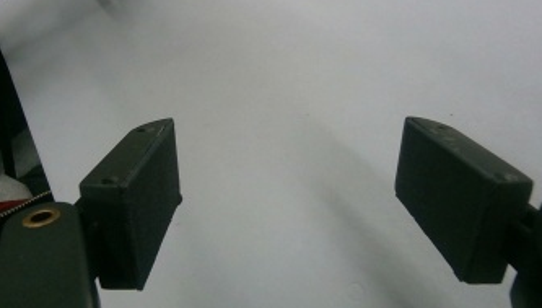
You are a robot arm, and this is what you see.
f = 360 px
how much deeper in the frame is the point at (x=391, y=54) than the point at (x=355, y=189)
Give it in cm. Number only. -> 3.3
Tell me how far into the scene the point at (x=375, y=121) sits, measured from the camera. Give it in cm. Number only. -> 17.6
Distance of the point at (x=513, y=119) from camera < 28 centimeters? -> yes
Is the point at (x=375, y=246) in excess of 9 centimeters from the lens? -> yes
Depth reading at the point at (x=38, y=22) in cm? Number only. -> 36.7
